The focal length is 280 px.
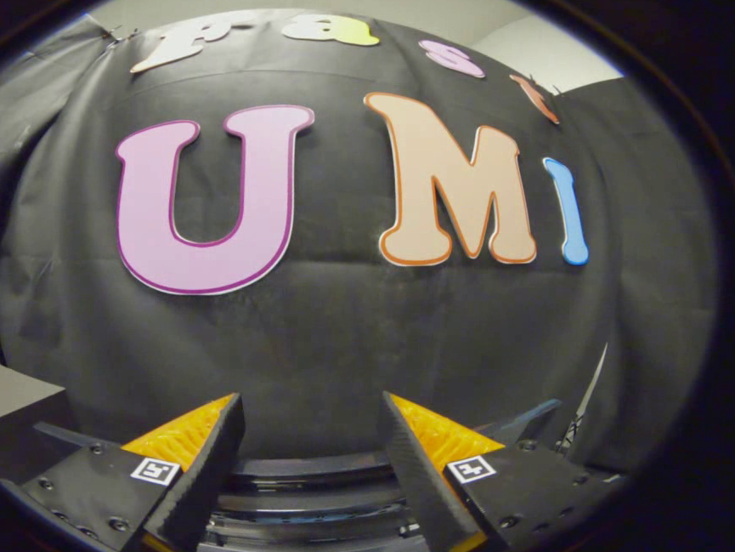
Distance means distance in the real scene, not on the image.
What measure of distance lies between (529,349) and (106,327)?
68.6cm

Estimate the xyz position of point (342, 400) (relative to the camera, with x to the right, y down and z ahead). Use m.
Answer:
(-0.027, 0.189, 0.337)

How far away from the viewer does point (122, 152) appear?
0.262 meters

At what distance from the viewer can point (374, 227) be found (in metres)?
0.356

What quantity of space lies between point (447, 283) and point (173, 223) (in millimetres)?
382

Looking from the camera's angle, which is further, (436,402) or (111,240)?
(436,402)

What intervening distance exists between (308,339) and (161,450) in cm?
27.2

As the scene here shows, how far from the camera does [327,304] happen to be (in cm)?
33.8

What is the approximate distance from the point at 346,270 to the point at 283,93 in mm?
334

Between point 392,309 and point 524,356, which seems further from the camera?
point 524,356

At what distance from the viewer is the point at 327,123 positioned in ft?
1.138

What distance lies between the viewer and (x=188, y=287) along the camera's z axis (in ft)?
0.967

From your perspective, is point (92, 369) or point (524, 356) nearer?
point (92, 369)

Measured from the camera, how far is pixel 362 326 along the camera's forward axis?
34.9 centimetres

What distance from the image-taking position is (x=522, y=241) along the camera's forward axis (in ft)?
1.398

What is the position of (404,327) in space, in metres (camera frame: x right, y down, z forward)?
(0.050, 0.078, 0.363)

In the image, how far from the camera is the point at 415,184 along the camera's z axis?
368 mm

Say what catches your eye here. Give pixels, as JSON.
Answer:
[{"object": "washing machine", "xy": [311, 506]}]
